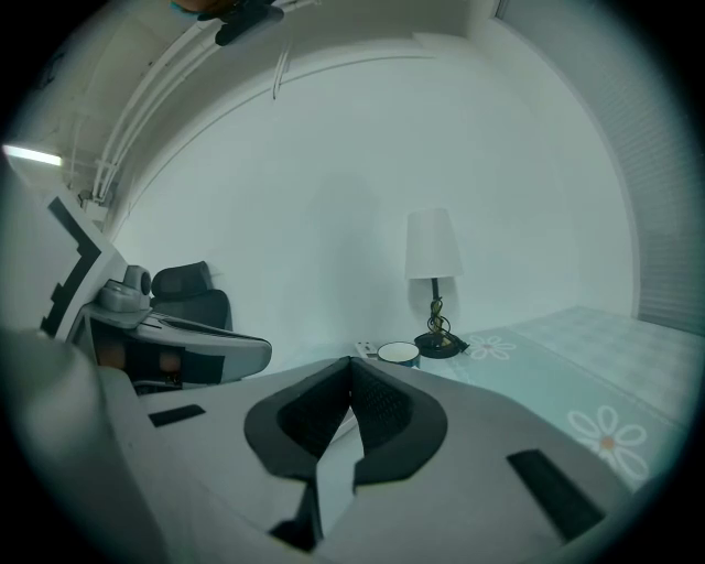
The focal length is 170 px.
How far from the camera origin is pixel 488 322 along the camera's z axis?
0.462 m

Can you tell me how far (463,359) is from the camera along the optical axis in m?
0.343

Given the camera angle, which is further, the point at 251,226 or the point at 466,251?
the point at 251,226

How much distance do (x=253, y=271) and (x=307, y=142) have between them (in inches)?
22.32

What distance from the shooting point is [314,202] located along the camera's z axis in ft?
1.811

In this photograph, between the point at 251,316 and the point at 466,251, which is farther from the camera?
the point at 251,316

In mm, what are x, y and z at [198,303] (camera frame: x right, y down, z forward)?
(-707, 106, 595)

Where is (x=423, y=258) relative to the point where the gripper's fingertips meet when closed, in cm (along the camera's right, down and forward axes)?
(17.6, -10.7, 27.9)

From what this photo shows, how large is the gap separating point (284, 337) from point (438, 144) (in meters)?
0.914

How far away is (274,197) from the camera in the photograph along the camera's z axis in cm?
58.0

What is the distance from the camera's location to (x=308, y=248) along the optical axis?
56.3 cm

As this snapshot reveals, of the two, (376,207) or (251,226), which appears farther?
(251,226)

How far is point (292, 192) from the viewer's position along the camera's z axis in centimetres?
56.6

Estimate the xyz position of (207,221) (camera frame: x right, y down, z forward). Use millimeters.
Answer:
(-734, -294, 654)

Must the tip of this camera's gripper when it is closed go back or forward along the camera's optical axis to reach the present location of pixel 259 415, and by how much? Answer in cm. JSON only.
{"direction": "back", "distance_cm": 5.9}

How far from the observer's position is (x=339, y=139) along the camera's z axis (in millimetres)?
524

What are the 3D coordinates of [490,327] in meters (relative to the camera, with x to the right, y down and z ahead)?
(0.463, 0.161, 0.460)

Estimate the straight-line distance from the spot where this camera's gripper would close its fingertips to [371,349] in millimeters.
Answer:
372

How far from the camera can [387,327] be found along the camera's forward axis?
0.525 m

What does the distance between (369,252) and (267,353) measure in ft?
1.474

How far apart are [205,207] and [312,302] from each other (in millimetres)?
783

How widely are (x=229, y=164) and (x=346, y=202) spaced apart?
688 millimetres

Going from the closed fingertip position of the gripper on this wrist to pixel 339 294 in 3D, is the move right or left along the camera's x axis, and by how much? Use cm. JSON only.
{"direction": "left", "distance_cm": 4.0}

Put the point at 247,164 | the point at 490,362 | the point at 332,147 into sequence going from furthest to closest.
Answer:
the point at 247,164, the point at 332,147, the point at 490,362

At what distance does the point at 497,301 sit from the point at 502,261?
5.27 inches

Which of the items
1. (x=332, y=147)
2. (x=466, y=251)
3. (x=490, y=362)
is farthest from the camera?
(x=332, y=147)

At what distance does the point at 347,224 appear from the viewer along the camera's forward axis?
0.535m
